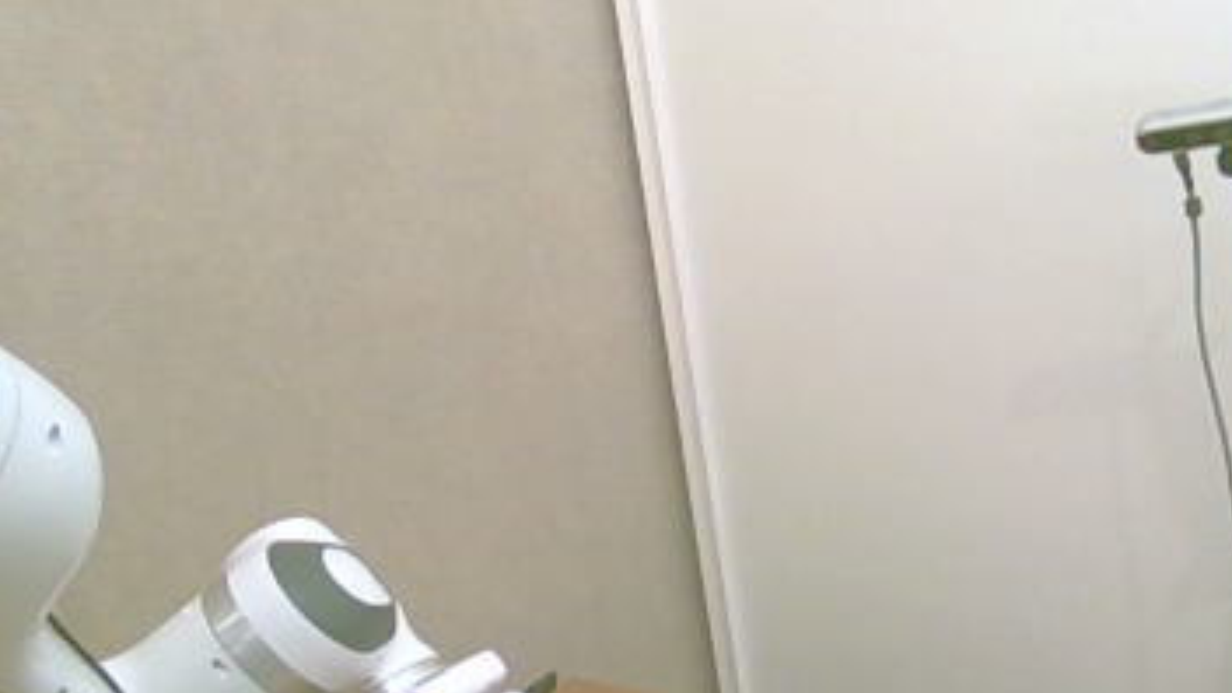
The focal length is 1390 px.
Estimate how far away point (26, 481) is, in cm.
58.3
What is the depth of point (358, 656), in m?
0.800
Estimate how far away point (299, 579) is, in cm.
78.0
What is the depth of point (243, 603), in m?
0.775
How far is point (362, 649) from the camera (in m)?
0.801
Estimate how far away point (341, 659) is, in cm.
79.1
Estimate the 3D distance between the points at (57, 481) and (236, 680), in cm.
20.4
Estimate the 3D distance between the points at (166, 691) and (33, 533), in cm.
19.8
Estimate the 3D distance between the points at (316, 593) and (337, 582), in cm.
1.8
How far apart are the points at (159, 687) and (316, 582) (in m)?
0.102
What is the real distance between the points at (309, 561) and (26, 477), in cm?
21.9
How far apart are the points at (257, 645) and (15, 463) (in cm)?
21.6
